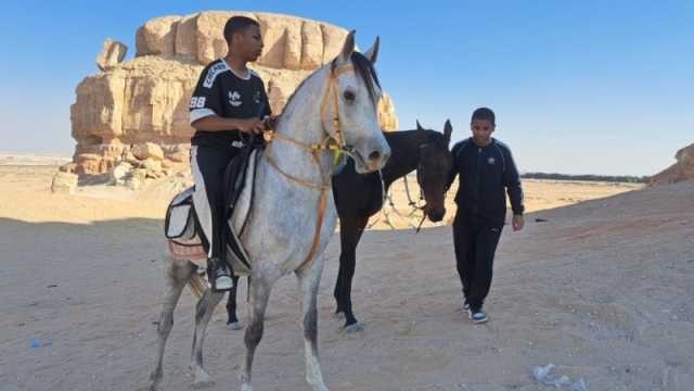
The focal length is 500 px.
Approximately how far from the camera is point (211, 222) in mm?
3361

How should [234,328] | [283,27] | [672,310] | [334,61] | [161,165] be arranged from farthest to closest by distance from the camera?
[283,27]
[161,165]
[234,328]
[672,310]
[334,61]

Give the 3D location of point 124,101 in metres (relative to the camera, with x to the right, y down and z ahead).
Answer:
(-18.06, -7.60, 40.66)

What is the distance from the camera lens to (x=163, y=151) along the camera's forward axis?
35.5 metres

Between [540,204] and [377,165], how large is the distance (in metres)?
26.2

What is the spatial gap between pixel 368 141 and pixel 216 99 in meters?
1.24

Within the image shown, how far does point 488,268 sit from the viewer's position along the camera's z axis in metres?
5.11

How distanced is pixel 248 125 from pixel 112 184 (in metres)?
23.6

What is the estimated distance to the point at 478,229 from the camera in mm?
5160

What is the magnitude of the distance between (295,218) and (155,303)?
505 centimetres

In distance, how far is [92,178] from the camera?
29.9 metres

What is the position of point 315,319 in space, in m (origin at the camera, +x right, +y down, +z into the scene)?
(-0.23, 0.88, 3.55)

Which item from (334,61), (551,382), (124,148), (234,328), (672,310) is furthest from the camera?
(124,148)

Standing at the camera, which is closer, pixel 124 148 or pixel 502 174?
pixel 502 174

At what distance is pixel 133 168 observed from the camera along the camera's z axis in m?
27.9

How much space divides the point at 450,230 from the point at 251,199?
11166 millimetres

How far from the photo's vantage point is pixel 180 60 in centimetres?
4434

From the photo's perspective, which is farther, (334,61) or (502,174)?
(502,174)

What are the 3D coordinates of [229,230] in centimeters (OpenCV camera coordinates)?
(-80, 24, 343)

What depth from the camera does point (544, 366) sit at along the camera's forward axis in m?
3.97

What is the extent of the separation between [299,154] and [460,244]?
2.69 m

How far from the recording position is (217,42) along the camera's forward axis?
43.4 metres

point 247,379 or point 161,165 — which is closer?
point 247,379
